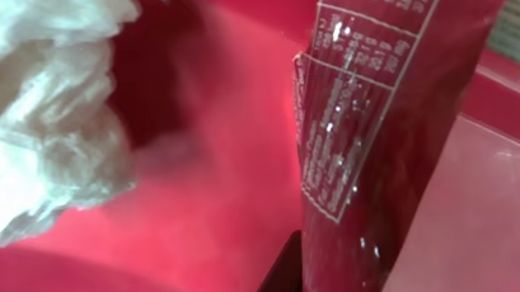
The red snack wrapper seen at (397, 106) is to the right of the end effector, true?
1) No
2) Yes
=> 2
